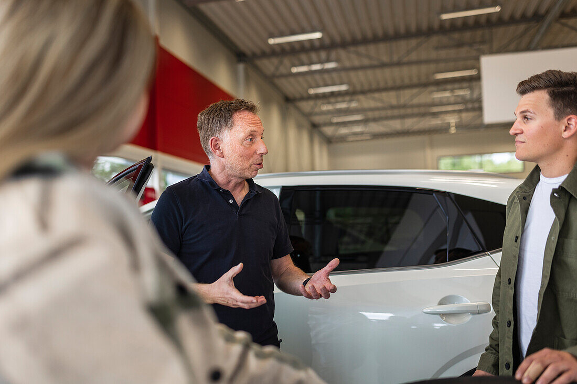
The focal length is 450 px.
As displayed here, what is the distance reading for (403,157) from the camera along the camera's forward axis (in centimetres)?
2203

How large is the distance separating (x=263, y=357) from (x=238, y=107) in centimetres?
144

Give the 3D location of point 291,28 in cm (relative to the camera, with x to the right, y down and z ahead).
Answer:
(8, -369, 1024)

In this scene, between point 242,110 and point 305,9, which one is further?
point 305,9

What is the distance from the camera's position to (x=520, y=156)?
5.29 feet

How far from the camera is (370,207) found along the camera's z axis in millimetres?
2275

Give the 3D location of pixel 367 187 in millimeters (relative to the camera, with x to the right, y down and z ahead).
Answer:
(395, -24, 2270)

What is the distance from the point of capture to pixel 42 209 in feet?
1.68

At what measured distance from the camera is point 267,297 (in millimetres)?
1811

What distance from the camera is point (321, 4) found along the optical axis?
9.20m

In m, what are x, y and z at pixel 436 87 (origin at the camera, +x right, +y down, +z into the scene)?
(5.00, -3.54, 15.30)

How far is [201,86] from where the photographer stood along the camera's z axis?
980cm

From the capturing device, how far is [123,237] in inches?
21.2

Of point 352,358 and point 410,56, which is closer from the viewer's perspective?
point 352,358

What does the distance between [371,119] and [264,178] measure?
17160 mm

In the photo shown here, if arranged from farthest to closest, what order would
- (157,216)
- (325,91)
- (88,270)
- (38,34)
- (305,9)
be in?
(325,91), (305,9), (157,216), (38,34), (88,270)

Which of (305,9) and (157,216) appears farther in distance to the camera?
(305,9)

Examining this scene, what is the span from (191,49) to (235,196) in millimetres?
8298

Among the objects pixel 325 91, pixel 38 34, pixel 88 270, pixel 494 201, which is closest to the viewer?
pixel 88 270

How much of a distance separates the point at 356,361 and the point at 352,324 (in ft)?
0.53

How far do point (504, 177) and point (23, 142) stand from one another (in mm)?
2077

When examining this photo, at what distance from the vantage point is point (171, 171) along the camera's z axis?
8508 mm

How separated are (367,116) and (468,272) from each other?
56.4 ft
